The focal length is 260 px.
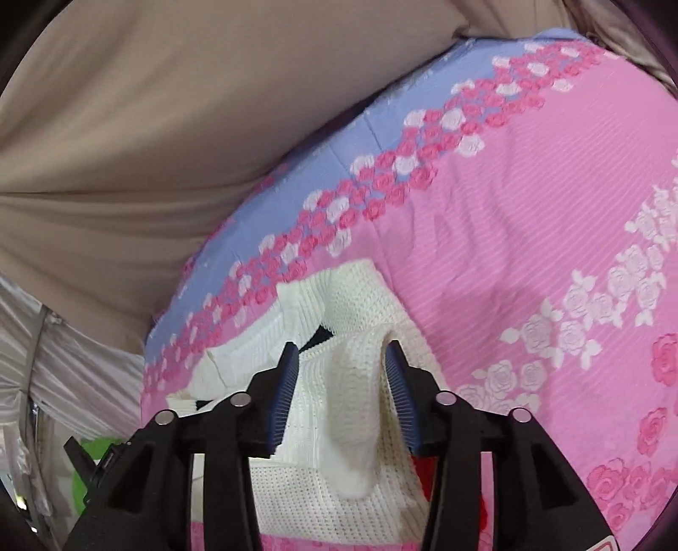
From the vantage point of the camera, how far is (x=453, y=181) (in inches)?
9.26

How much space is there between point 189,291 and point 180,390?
0.247 metres

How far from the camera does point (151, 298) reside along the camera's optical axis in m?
0.723

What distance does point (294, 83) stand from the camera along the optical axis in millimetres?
322

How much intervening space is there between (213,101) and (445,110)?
350 millimetres

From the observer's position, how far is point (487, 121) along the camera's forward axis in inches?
9.04

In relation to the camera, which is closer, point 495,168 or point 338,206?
point 495,168

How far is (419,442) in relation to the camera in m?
0.063

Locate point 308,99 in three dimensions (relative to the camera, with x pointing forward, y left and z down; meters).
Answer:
(0.360, 0.055, -0.311)

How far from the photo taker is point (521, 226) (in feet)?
0.573

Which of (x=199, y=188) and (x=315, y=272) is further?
(x=199, y=188)

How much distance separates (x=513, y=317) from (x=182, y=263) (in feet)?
2.657

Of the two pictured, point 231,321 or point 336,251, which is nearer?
point 336,251

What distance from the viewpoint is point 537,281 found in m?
0.154

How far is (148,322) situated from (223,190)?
0.596m

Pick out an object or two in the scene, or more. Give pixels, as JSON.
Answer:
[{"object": "sweater", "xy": [352, 407]}]

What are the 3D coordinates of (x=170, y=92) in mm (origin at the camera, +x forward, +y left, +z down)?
(261, 268, -303)

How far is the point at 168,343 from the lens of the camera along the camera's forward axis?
22.10 inches
